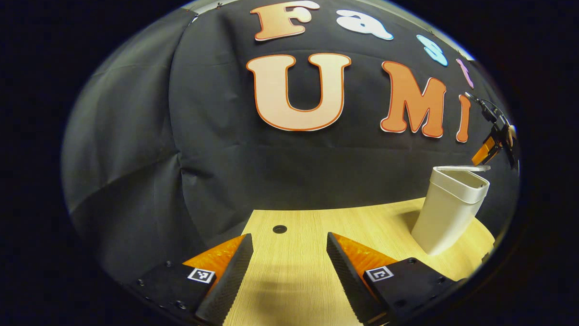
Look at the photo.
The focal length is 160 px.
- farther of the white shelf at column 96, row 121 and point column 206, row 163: not in view
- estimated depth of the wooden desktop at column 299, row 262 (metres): 0.403
